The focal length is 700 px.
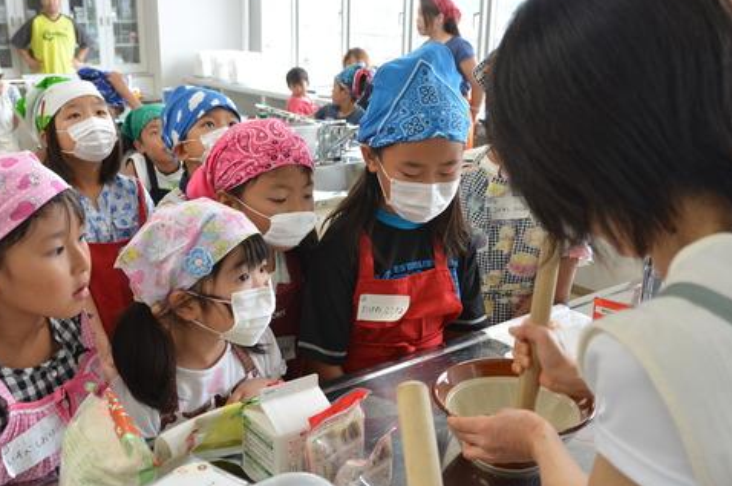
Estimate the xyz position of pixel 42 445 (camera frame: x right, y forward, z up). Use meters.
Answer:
(-0.48, 1.02, -0.30)

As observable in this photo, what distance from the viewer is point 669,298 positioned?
55 cm

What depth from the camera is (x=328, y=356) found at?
139 cm

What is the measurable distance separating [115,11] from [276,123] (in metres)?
6.63

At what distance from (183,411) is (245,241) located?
11.7 inches

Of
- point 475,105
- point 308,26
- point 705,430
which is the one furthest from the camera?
point 308,26

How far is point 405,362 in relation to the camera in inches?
49.3

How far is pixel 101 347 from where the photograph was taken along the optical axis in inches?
47.7

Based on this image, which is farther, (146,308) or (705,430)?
(146,308)

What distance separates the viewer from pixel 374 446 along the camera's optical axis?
2.92 ft

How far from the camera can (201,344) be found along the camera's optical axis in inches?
48.0

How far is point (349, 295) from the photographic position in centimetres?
141

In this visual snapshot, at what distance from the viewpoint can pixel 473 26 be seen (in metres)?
5.02

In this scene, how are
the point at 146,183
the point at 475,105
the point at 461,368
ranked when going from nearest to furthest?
the point at 461,368 < the point at 146,183 < the point at 475,105

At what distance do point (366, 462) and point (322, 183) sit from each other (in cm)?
235

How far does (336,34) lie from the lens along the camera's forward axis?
6.80m

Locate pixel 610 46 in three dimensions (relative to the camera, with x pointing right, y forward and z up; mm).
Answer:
(198, 578, 159)

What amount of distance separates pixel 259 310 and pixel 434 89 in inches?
21.3

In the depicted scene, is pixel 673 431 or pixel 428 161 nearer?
pixel 673 431

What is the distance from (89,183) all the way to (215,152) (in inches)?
25.7

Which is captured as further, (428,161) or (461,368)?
(428,161)

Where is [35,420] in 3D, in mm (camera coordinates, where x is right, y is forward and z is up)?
(-493, 1035, -265)

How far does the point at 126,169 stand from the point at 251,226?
1474 mm
